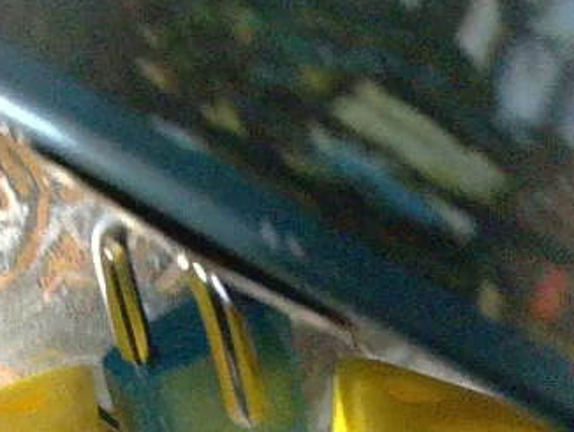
estimated depth of the spot at <74, 339> (cm): 10.4
the padlock located at <201, 420> observed depth (cm): 9.0
camera range to the spot at <196, 357> (cm): 8.9
distance the padlock located at <201, 420> to the spot at <196, 357> (cm): 0.8
estimated depth of the spot at <312, 429> (cm): 10.8
camera depth of the spot at <382, 372> (cm): 8.9
the spot at <74, 339> → the spot at <4, 203> length (cm): 2.3
the spot at <309, 321> depth value (cm): 10.7
